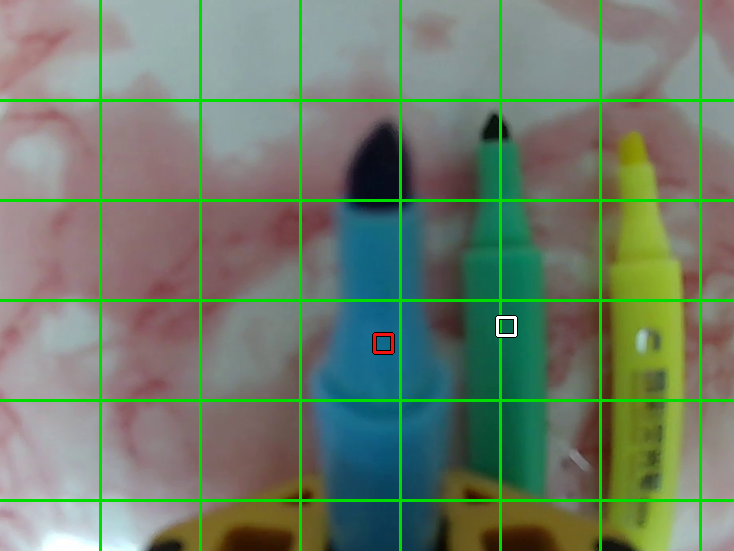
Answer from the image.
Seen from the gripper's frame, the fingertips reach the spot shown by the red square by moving 3mm to the left, 48mm up and 12mm back.
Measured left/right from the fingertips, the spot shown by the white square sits 18mm to the right.
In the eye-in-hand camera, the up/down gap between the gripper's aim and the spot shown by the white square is 28mm up.
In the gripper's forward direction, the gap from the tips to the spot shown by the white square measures 16mm.
